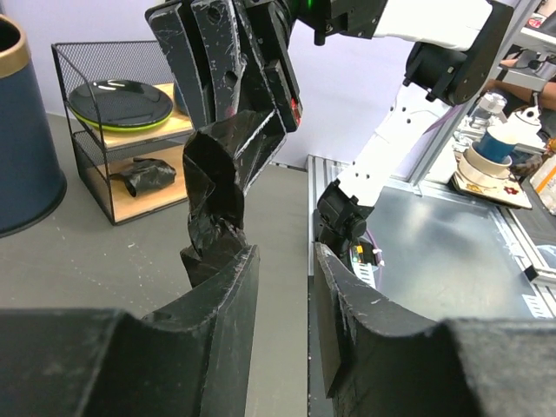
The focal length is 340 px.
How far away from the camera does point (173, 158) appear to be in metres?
0.736

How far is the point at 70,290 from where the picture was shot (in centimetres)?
49.2

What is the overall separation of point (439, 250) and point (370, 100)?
0.379m

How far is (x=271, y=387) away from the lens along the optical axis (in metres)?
0.463

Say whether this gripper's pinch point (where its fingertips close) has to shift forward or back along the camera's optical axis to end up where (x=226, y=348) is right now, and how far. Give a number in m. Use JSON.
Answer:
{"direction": "back", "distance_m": 0.077}

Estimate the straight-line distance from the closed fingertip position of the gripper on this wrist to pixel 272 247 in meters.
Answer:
0.500

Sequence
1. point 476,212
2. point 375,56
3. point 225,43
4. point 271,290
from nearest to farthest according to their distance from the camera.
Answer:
point 225,43 → point 271,290 → point 375,56 → point 476,212

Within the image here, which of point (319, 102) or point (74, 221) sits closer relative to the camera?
point (74, 221)

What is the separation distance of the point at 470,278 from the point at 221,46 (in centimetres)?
71.8

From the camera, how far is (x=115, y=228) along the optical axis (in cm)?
58.9

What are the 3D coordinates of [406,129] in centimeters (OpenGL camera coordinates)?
(18.1, 11.6, -49.4)

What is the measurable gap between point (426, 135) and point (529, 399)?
0.907m

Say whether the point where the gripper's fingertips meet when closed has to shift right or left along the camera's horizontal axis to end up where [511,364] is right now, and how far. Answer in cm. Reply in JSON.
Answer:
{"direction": "right", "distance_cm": 2.0}

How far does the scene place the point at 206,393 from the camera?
6.3 cm

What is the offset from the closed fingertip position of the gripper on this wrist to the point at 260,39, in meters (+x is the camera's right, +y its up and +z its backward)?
(-0.015, 0.124, -0.060)

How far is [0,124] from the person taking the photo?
444 millimetres

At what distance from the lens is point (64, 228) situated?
1.857ft

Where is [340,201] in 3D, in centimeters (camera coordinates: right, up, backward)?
(9.7, 1.3, -56.6)

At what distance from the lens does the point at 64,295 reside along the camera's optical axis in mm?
485

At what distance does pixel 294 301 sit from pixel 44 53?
30.58 inches

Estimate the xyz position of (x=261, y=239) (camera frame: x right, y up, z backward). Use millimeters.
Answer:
(-41, -58, -654)

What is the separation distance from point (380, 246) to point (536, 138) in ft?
3.175

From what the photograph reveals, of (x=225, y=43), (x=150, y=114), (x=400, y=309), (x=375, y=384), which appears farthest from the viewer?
(x=150, y=114)

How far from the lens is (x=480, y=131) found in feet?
3.584

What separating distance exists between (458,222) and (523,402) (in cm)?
91.9

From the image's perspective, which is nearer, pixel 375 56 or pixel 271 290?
pixel 271 290

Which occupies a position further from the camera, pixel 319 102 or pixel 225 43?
pixel 319 102
